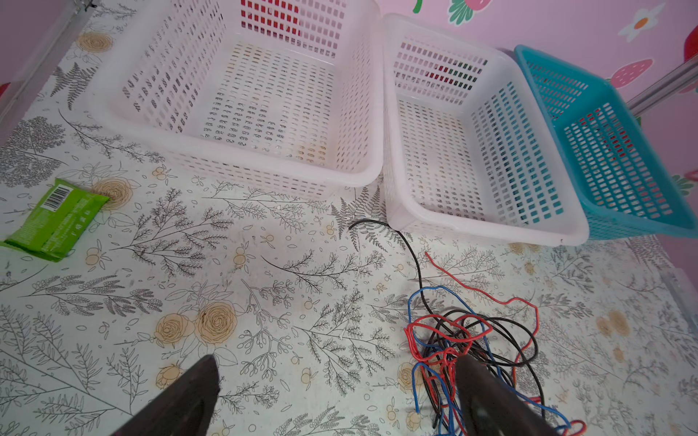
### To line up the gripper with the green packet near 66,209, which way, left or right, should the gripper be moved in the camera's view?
left

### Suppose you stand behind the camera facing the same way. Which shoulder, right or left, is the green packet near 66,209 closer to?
left

